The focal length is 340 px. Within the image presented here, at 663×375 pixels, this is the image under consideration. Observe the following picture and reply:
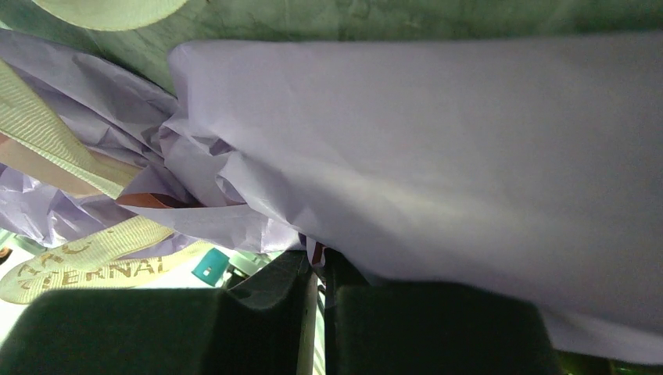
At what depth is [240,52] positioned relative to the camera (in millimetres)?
70

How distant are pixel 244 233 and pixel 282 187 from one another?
0.133ft

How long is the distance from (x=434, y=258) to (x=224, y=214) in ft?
0.234

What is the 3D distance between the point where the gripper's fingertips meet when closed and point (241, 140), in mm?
78

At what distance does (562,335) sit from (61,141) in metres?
0.151

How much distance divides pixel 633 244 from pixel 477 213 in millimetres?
19

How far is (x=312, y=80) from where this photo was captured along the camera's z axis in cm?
5.9

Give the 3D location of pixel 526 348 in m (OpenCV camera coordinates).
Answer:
(0.017, 0.014, 0.029)

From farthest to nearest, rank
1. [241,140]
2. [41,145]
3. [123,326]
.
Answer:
[41,145], [241,140], [123,326]

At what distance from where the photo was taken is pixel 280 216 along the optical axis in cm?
9.1

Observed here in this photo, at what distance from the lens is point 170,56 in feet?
0.306

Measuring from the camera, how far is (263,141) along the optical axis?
0.074 meters

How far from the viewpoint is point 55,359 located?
0.095ft

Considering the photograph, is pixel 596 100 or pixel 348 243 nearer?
pixel 596 100

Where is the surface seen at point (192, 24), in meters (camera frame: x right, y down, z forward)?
(-0.034, -0.038, 0.079)

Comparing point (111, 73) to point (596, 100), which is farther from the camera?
point (111, 73)

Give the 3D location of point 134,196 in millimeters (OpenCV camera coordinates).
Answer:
(-70, 4, 116)

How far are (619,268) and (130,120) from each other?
14.3cm

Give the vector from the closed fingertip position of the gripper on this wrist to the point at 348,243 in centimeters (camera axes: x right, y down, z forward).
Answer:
(0.8, -0.5, -6.9)

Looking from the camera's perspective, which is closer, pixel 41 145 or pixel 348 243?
pixel 348 243

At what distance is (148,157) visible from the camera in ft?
0.423

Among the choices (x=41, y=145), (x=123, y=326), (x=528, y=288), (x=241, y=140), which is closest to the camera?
(x=123, y=326)

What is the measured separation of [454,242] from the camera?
60 millimetres

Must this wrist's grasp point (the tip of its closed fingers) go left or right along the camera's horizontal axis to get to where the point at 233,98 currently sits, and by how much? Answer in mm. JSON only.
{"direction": "left", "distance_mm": 17}

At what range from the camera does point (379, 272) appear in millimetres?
80
